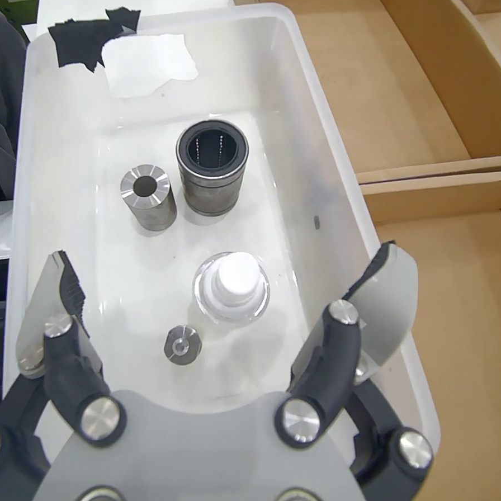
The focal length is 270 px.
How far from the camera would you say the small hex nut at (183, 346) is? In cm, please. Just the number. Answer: 17.3
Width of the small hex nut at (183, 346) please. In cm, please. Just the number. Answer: 2.3
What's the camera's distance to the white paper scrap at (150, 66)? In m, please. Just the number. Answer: 0.222
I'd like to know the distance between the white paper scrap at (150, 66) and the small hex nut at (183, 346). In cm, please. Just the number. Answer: 22.3
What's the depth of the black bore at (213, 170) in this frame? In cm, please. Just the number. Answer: 18.6
